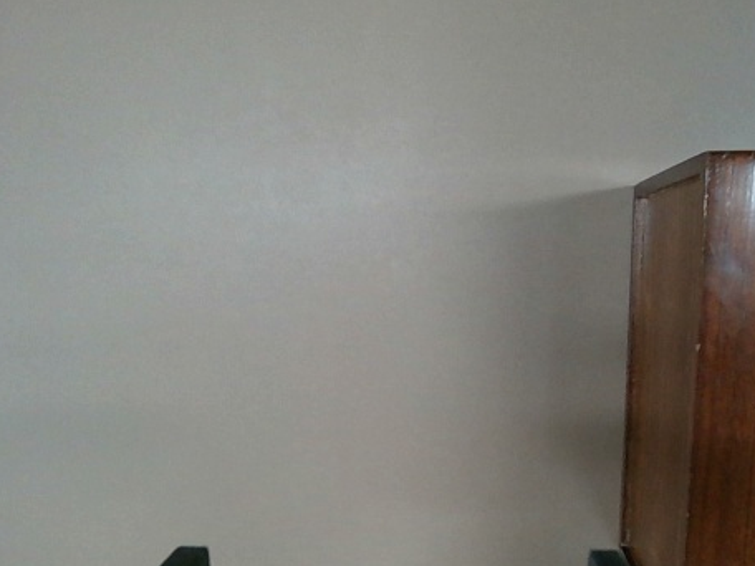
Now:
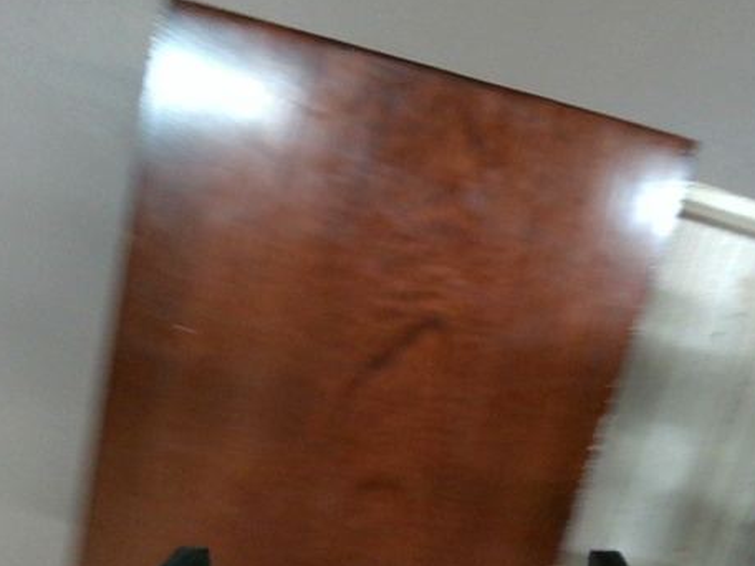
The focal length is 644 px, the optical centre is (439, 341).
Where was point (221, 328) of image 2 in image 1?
out of view
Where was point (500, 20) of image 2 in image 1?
out of view
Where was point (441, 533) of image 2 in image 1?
out of view
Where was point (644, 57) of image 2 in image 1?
out of view
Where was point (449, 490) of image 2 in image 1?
out of view
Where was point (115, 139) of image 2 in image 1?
[500, 268]
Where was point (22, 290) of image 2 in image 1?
[441, 412]
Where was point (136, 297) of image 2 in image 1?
[714, 394]
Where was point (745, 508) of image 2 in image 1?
out of view
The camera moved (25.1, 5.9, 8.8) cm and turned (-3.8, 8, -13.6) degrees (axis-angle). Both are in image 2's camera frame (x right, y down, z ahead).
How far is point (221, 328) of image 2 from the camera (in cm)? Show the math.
Same point in image 1: out of view, so can't triangulate
Estimated depth: about 32.0 cm
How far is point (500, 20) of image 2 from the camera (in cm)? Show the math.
Same point in image 1: out of view, so can't triangulate
Estimated depth: about 49.2 cm
